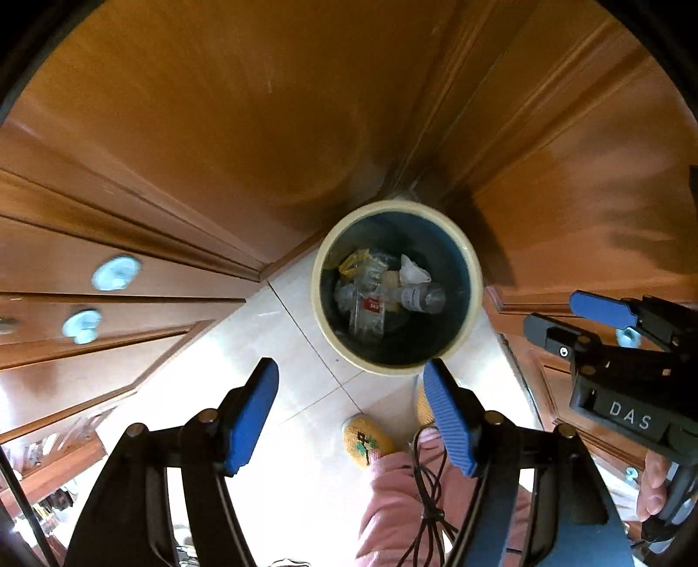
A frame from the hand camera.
**Question:** Note to self: check how much farther the point at (315, 346) is from the camera than the point at (449, 122). Answer in centimeters. Number only.
**Answer:** 30.5

**Question:** Note to self: check how much farther the point at (346, 165) is from the camera than the point at (256, 154). Answer in centimeters. Number only.
**Answer:** 11.3

**Question:** Note to self: check how much farther the point at (472, 155) is from the camera than the point at (540, 151). Answer in centimeters. Number only.
**Answer:** 10.1

**Question:** What's the range from the camera to the point at (411, 382)? Answer in centimeters. Number only.
**Answer:** 58.4

**Question:** In the actual world, the point at (472, 155) is how far from the point at (540, 151)? Answer in centimeters. Number only.
**Answer:** 11.2

